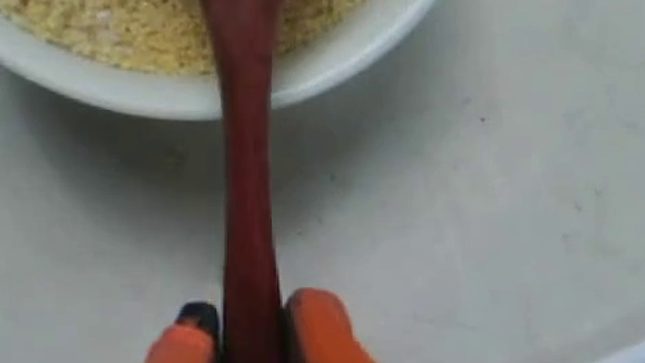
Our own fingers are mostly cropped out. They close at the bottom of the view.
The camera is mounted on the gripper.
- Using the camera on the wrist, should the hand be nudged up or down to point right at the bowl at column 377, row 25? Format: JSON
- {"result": "up"}
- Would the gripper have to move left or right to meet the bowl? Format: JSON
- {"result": "right"}
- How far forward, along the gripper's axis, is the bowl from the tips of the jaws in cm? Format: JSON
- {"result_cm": 3.9}
